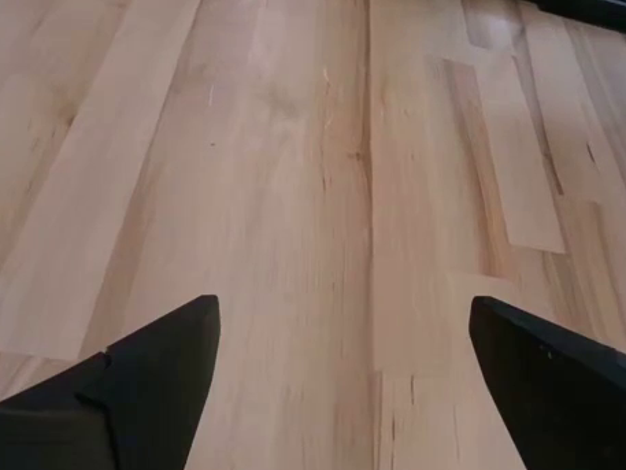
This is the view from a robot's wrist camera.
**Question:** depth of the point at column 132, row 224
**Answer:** Around 23.5 cm.

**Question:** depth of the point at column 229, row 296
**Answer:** Around 22.7 cm.

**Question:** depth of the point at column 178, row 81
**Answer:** Around 29.3 cm.

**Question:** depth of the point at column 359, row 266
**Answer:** Around 25.3 cm.

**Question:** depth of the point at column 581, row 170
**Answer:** Around 33.9 cm.

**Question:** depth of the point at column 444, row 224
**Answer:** Around 28.3 cm.

